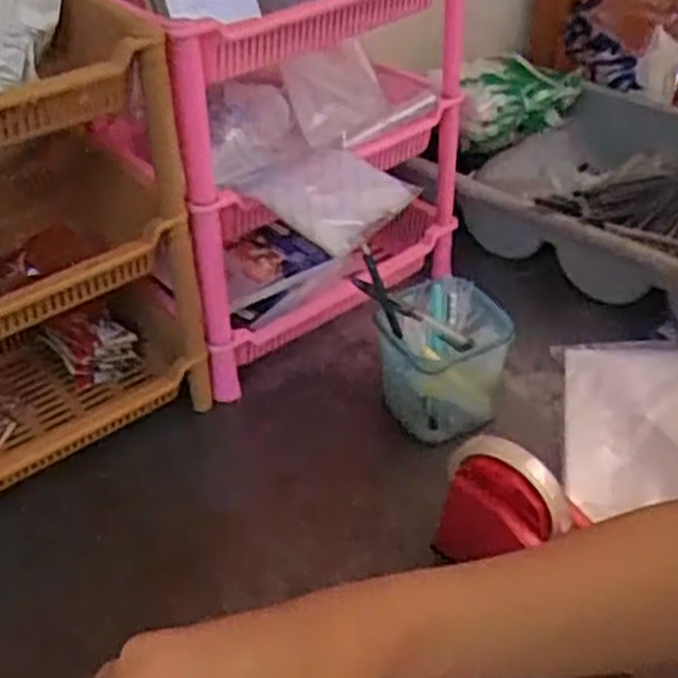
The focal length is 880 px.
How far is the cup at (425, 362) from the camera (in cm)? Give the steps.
Edge pixels: (443, 277), (443, 442)
Physical size ≈ 14.1 cm
Size in pixels = 442 − 277 = 165 px
Depth = focal length × physical size ÷ size in pixels = 880 × 14.1 ÷ 165 = 75.2 cm
